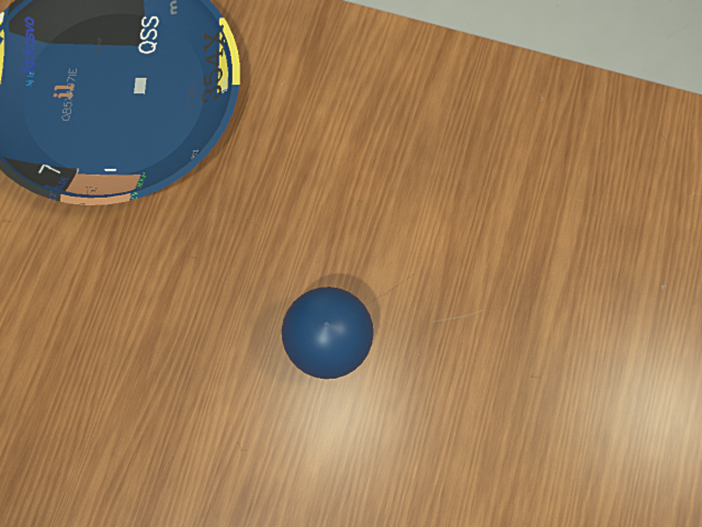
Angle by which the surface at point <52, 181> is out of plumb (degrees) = 50 degrees
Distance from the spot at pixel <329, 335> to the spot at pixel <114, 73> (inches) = 7.7 inches
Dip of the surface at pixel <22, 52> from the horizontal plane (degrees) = 34 degrees
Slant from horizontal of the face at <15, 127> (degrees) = 34 degrees
